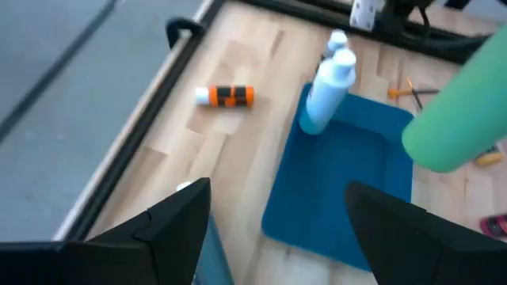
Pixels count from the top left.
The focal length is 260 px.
If an editor dragged the two together until they overlapped, respecting occlusion by depth, which of the orange bottle @ x=226, y=95 or the green bottle @ x=463, y=112 would stay fully visible?
A: the orange bottle B: the green bottle
B
Facing the camera, which way do I nudge the orange bottle @ x=226, y=95 so it gets nearer the green bottle @ x=463, y=112, my right or left?
A: right B: left
B
Were the green bottle @ x=463, y=112 exchanged with an item placed at the very middle of the picture, in which direction, right or left, would the item be carried?
A: right B: left
A
To touch the green bottle @ x=463, y=112, would the camera have to travel farther than the orange bottle @ x=226, y=95 is from it?
A: no B: yes
A
